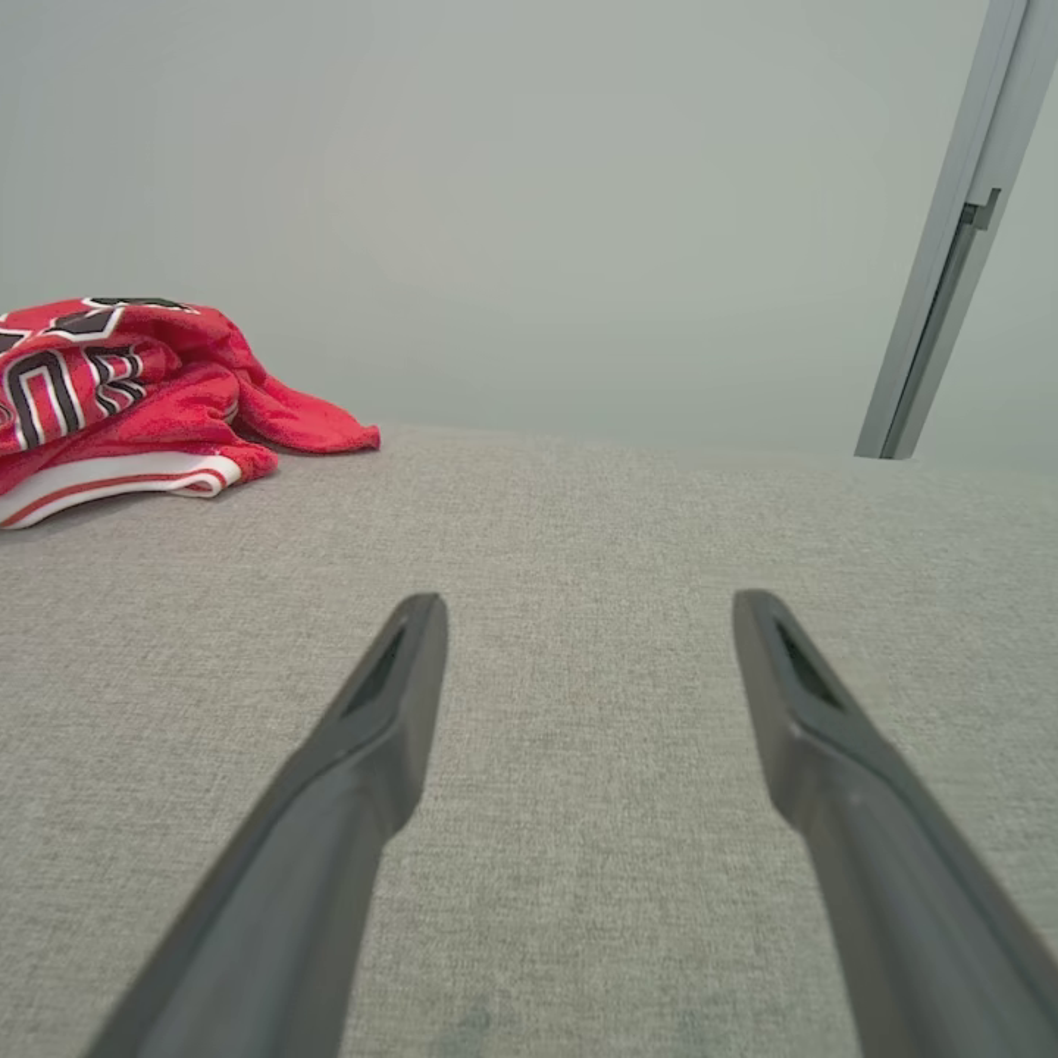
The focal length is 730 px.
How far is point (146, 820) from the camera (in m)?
0.184
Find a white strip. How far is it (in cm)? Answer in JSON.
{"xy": [191, 468], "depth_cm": 32.2}
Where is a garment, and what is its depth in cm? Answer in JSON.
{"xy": [74, 401], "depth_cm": 27.8}
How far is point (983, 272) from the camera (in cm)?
64.3
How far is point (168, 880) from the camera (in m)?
0.171
